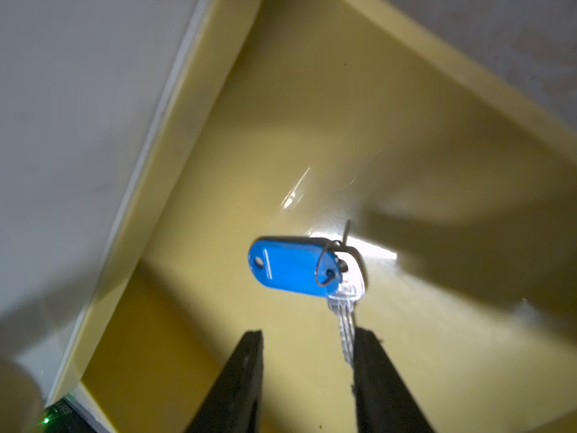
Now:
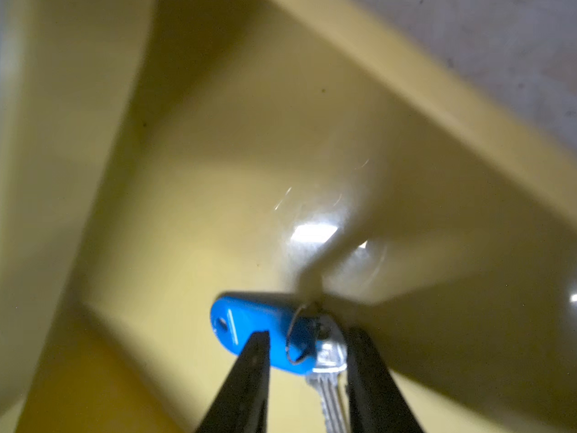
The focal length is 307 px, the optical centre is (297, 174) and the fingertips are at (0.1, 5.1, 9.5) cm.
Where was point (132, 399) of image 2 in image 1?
[177, 333]
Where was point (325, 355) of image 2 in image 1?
[344, 286]
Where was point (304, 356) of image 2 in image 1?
[329, 280]
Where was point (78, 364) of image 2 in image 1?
[135, 303]
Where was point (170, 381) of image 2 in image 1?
[208, 319]
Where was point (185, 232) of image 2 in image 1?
[230, 187]
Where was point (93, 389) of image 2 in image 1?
[147, 322]
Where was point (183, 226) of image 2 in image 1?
[229, 182]
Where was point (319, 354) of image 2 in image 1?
[339, 285]
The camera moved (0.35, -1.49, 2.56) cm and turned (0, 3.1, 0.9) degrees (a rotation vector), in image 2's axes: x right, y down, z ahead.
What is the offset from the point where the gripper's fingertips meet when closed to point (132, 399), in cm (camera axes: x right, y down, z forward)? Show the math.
Same point in image 1: (177, 333)
Lens distortion: small
Corrected for the turn = (177, 333) rotated by (0, -3.1, -0.9) degrees = (160, 339)
Shift in y = 339 - 399 = -60 px
Pixels from centre = 339 - 174 = 165 px
Depth = (focal length * move down - pixels from centre * move ahead) / shift = (307 * (-1.49) - 165 * 2.56) / (-60) = (-457.43 - 422.4) / (-60) = -879.83 / (-60) = 14.7 cm
Right of the camera ~ -8.0 cm
Down from the camera ~ 10.1 cm
Offset = (right, down, depth) - fingertips = (-8.0, 10.1, 14.7) - (0.1, 5.1, 9.5) = (-8.1, 5.0, 5.2) cm
Between the fingers? no
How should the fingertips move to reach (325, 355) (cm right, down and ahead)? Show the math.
Same point in image 1: (344, 286)
Lens distortion: small
Corrected for the turn = (344, 286) rotated by (0, -3.1, -0.9) degrees = (329, 285)
Shift in y = 285 - 355 = -70 px
Pixels from centre = 285 - 174 = 111 px
Depth = (focal length * move down - pixels from centre * move ahead) / shift = (307 * (-1.49) - 111 * 2.56) / (-70) = (-457.43 - 284.16) / (-70) = -741.59 / (-70) = 10.6 cm
Right of the camera ~ 0.9 cm
Down from the camera ~ 5.8 cm
Offset = (right, down, depth) - fingertips = (0.9, 5.8, 10.6) - (0.1, 5.1, 9.5) = (0.8, 0.7, 1.1) cm
Between the fingers? maybe
